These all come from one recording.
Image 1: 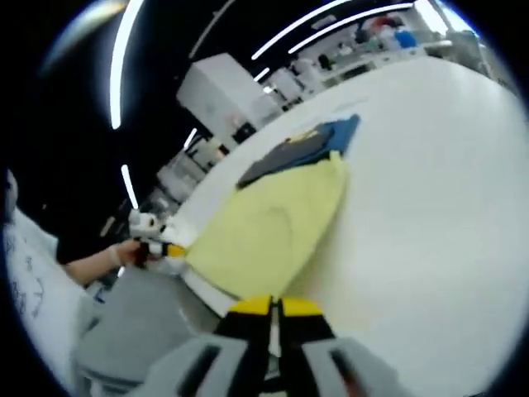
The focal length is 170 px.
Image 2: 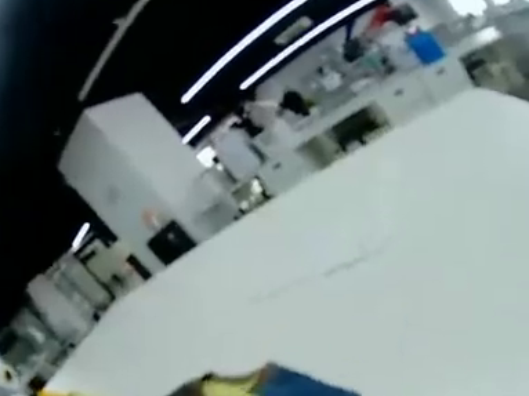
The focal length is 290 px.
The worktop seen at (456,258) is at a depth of 10.6 in.
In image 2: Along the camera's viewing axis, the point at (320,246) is 20.6 in out.
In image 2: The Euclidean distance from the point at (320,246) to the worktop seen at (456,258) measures 11.1 in.
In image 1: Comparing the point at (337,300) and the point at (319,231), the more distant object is the point at (319,231).
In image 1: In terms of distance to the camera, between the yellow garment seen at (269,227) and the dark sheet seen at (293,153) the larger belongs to the dark sheet.
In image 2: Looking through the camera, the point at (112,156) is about 107.9 in away.
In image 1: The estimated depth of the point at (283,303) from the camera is 3.8 in.
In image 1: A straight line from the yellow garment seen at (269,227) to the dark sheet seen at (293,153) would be 8.7 in long.
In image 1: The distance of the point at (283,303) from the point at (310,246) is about 2.8 in.
